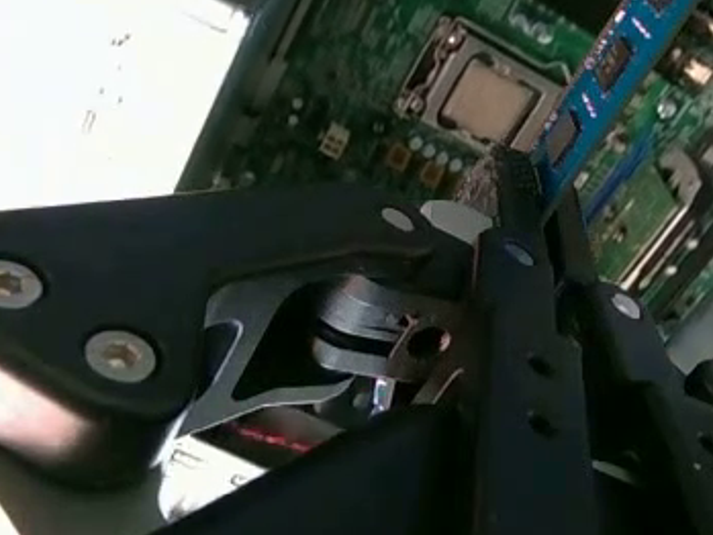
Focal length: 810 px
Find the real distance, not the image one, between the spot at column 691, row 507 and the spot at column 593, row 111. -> A string stretched from the spot at column 691, row 507 to the spot at column 593, row 111 would measure 91 mm.
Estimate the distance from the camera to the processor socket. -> Along the camera's viewing axis, the processor socket is 367 mm out.
